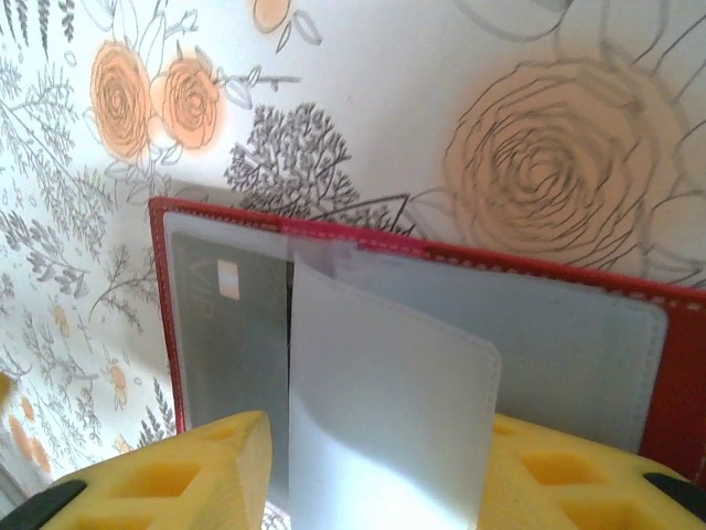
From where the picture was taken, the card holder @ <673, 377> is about 7.1 cm away.
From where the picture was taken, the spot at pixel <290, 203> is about 11.7 cm away.
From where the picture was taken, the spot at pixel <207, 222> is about 13.3 cm away.
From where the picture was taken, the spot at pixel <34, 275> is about 24.2 cm away.
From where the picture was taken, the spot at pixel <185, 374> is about 16.2 cm away.
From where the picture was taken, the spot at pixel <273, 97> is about 11.2 cm away.
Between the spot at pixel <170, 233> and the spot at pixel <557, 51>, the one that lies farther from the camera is the spot at pixel <170, 233>.
